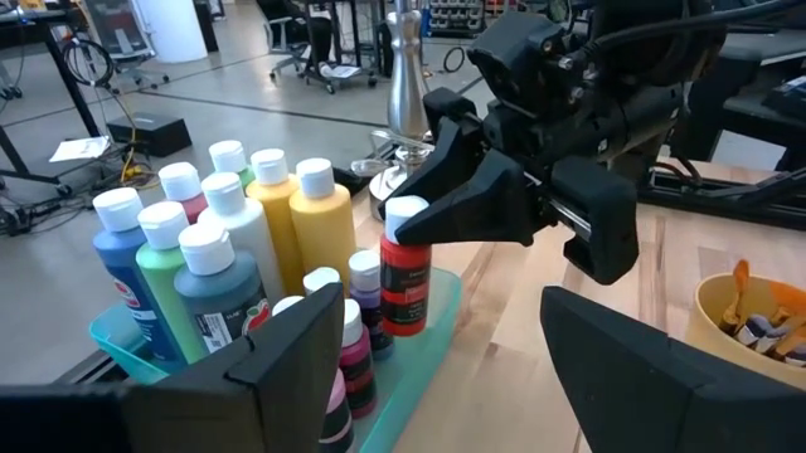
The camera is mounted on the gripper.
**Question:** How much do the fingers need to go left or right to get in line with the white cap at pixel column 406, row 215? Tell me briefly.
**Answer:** 0.011 m to the left, more or less.

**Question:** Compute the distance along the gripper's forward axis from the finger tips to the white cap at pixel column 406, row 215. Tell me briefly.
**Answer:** Roughly 0.132 m ahead of the tips.

